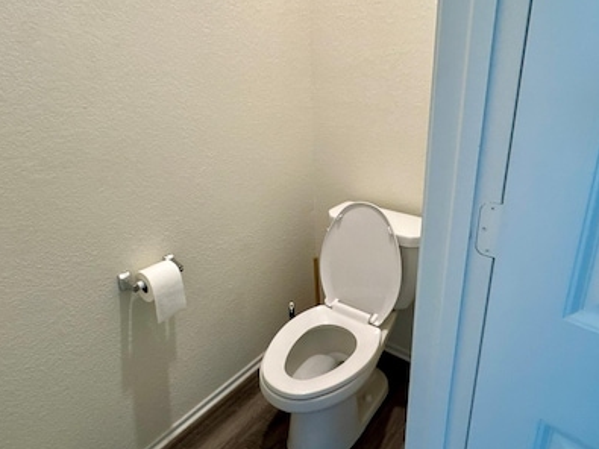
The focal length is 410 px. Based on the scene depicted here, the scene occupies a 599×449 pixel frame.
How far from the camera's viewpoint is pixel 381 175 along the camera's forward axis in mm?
1669

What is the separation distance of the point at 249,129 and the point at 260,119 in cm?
7

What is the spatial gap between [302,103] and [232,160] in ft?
1.39

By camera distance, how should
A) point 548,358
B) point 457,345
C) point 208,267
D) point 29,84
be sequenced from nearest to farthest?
point 548,358, point 457,345, point 29,84, point 208,267

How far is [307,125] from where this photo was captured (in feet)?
5.79

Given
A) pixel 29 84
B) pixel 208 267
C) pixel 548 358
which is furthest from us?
pixel 208 267

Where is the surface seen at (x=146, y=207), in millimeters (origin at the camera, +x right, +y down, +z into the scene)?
(-461, -59, 1305)

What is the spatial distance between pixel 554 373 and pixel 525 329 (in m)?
0.07

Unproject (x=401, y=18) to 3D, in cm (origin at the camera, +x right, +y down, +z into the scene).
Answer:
(36, -73, 140)

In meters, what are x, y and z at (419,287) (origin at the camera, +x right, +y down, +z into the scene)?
(0.22, 0.11, 0.74)

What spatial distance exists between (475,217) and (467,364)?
276mm

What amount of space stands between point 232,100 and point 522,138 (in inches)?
43.5

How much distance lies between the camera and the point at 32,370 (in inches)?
46.8

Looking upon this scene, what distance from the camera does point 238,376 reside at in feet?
6.10

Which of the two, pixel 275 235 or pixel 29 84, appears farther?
pixel 275 235

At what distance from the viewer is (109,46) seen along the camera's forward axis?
110cm

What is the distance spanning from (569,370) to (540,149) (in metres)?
0.33

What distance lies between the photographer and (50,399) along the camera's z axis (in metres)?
1.25

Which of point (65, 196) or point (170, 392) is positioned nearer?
point (65, 196)

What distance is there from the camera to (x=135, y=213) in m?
1.28

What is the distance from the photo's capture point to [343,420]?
150 centimetres

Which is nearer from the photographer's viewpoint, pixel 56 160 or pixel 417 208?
pixel 56 160

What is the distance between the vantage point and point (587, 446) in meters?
0.61
